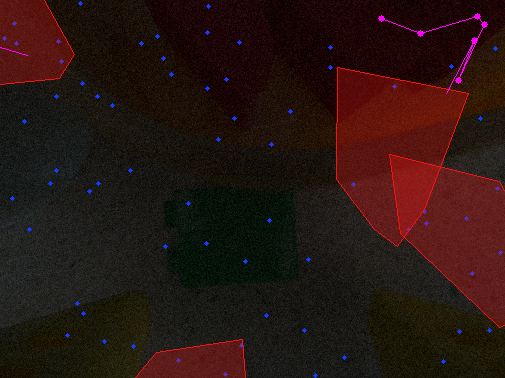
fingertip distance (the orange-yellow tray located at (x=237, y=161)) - 62 millimeters
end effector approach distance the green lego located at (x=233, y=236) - 13 millimeters
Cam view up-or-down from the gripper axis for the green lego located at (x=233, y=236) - Up
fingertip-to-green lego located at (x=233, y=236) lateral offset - 8 millimeters left
